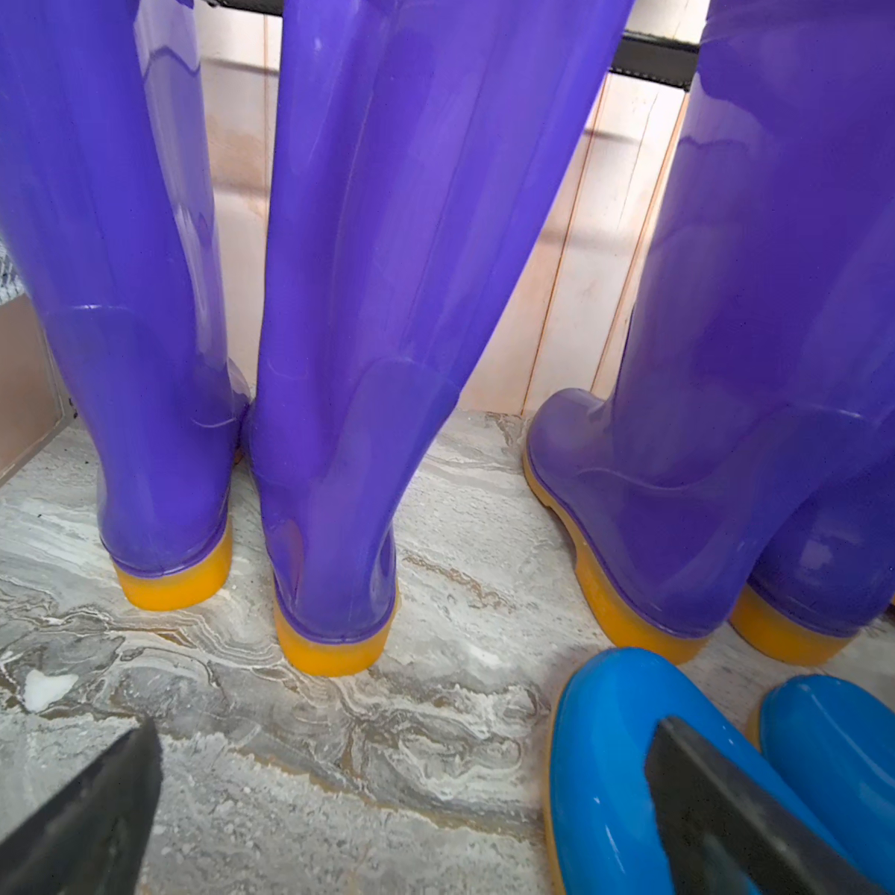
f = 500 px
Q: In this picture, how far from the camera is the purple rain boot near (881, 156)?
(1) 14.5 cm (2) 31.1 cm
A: 1
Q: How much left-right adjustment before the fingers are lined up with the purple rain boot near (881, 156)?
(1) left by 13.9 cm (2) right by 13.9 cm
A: 2
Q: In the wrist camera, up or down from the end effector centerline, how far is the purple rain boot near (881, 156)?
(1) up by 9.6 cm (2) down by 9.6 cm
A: 1
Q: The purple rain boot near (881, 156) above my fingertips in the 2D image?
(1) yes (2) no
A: 1
